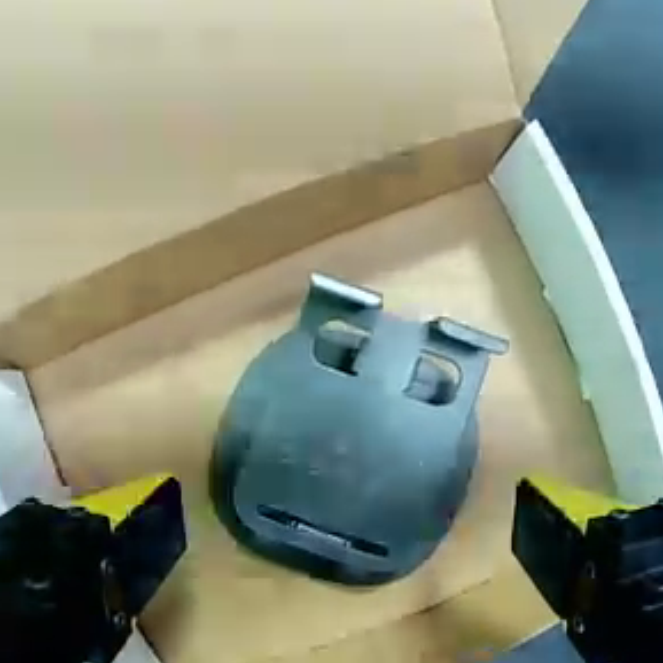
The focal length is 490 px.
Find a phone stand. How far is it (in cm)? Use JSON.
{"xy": [342, 462], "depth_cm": 13.2}
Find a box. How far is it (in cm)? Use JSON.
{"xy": [588, 310], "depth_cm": 13.4}
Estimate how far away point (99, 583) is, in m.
0.07
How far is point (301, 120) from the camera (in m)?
0.11
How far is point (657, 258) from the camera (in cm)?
16.6
